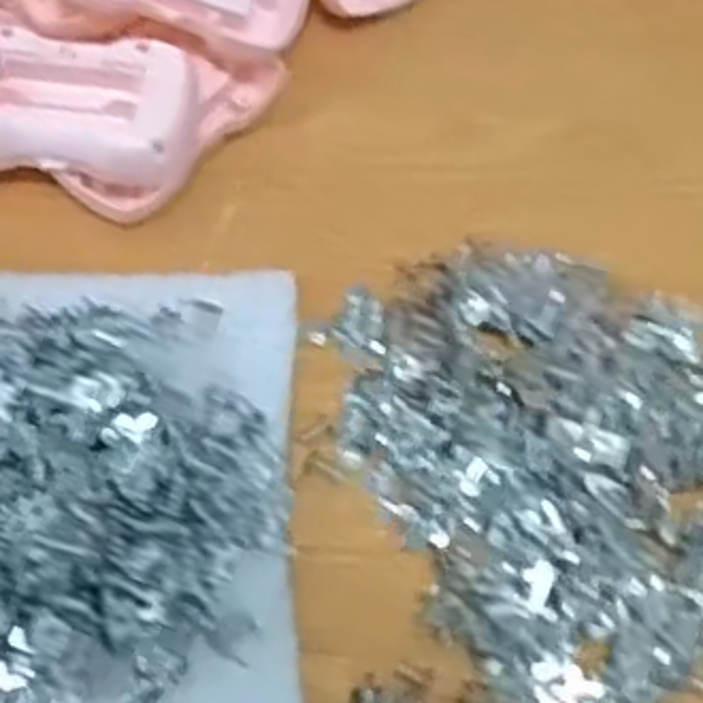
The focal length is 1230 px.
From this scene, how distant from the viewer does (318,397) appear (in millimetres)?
392

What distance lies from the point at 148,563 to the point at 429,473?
8.8cm

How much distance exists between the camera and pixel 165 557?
1.107ft

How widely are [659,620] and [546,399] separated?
67 millimetres

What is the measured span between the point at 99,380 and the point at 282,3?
0.16 metres

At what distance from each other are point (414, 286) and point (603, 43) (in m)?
0.14

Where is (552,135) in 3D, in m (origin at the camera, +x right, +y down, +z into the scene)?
(0.073, -0.079, 0.455)

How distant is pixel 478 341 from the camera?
391 mm

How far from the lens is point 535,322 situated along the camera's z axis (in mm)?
398

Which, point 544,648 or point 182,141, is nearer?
point 544,648

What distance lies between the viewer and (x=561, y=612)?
14.05 inches

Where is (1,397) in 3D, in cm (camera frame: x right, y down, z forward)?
(-10.1, 1.4, 34.9)

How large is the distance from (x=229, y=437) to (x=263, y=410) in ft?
0.05

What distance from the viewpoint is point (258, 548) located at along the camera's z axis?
0.35 metres

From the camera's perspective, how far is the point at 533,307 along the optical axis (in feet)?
1.31

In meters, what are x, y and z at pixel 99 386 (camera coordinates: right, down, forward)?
(-0.075, 0.011, 0.360)

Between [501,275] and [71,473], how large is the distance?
15.7 cm

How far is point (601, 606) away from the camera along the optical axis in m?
0.36

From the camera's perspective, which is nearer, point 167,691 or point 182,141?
point 167,691

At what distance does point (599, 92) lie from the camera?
464 mm
